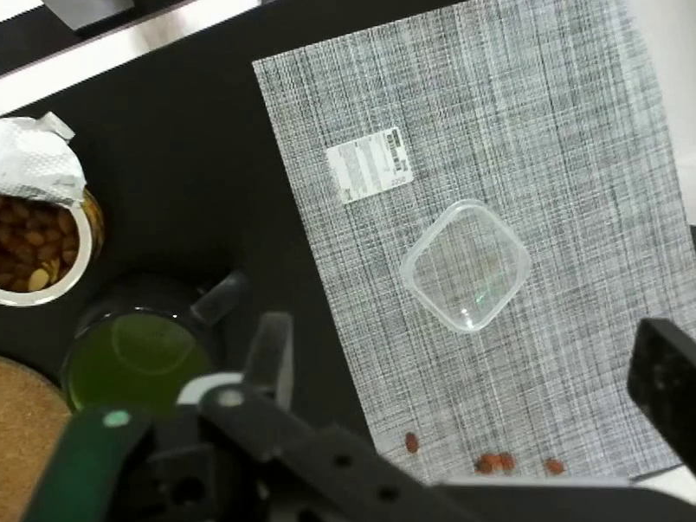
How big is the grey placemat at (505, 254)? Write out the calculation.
Actual size: about 41.9 cm
Endpoints: (437, 11), (565, 466)
Size in the image = sqrt((565 - 437)^2 + (466 - 11)^2) = 473 px
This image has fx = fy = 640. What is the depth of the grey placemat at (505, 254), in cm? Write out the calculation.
Depth = focal length * actual size / size in the image = 640 * 41.9 / 473 = 56.7 cm
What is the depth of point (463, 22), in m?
0.502
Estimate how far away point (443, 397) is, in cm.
55.8
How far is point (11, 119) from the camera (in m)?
0.383
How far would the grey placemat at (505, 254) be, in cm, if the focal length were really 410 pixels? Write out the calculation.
Depth = focal length * actual size / size in the image = 410 * 41.9 / 473 = 36.3 cm
